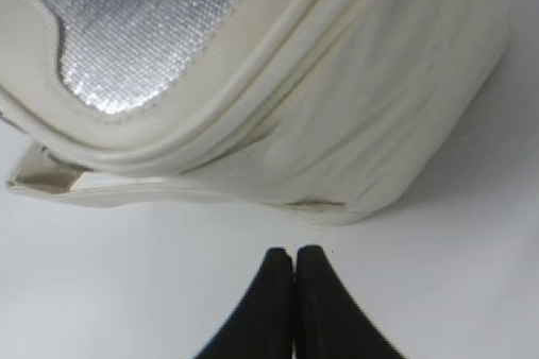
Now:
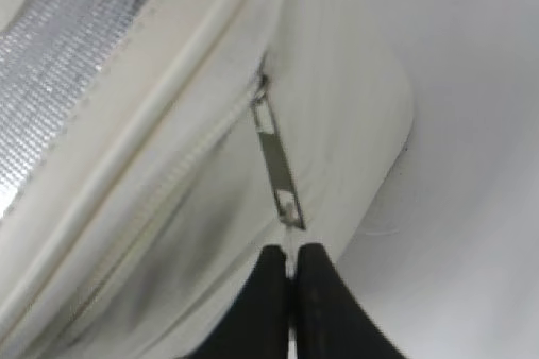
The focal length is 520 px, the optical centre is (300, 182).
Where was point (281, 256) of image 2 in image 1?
on the gripper
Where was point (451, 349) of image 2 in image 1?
[536, 235]
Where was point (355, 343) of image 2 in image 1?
on the gripper
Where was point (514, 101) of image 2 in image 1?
out of view
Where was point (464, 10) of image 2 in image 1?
out of view
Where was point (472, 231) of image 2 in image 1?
out of view
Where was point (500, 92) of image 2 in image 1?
out of view
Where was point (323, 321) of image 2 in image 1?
on the gripper
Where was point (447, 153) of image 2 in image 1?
out of view
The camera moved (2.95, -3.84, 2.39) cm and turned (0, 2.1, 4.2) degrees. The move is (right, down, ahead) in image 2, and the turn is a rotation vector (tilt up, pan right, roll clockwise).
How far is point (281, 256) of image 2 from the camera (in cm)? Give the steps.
In image 1: it moves with the camera, so can't triangulate
Depth by eye ≈ 11.0 cm
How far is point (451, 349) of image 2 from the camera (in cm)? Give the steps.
In image 1: (536, 235)
Lens distortion: small
Corrected for the turn = (536, 235) rotated by (0, -2.1, -4.2) degrees = (517, 218)
Parallax in y = 218 - 349 = -131 px
Pixels from centre = 218 - 182 = 36 px
Depth = (focal length · move down - pixels from centre · move ahead) / parallax = (520 · (-3.84) - 36 · 2.39) / (-131) = (-1996.8 - 86.04) / (-131) = -2082.84 / (-131) = 15.9 cm
